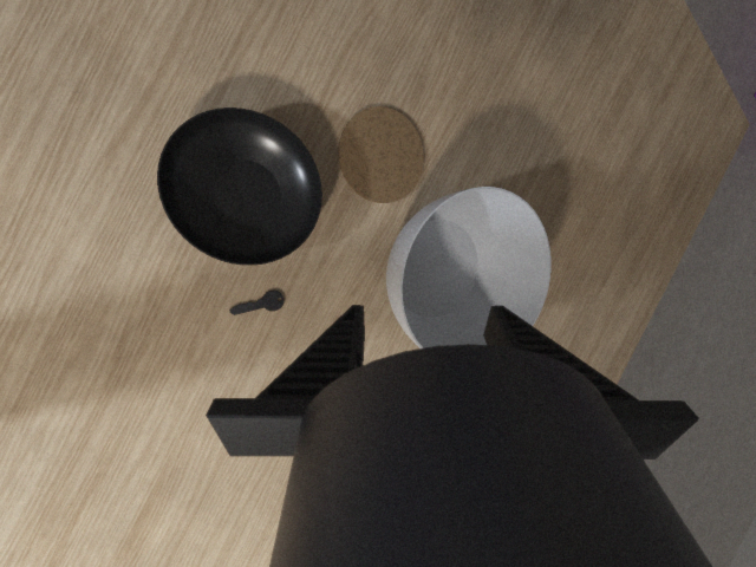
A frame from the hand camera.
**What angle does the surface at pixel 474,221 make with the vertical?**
About 32°.

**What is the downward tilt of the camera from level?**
About 66°.

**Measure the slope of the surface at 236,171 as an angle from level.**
About 0°.

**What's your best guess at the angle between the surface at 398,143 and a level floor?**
About 0°.

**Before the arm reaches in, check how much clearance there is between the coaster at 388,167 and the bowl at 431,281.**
About 27 millimeters.

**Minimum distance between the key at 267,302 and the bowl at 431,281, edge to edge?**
About 97 millimeters.

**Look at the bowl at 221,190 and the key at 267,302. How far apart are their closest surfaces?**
About 36 millimeters.

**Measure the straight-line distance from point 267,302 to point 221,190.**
About 103 millimeters.

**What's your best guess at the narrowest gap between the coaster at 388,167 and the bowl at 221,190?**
About 34 millimeters.

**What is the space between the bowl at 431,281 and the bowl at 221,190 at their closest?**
About 69 millimeters.

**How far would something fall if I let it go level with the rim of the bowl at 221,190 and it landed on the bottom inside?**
About 29 millimeters.

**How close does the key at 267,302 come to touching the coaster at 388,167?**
About 119 millimeters.

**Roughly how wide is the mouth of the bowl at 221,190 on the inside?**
About 113 millimeters.

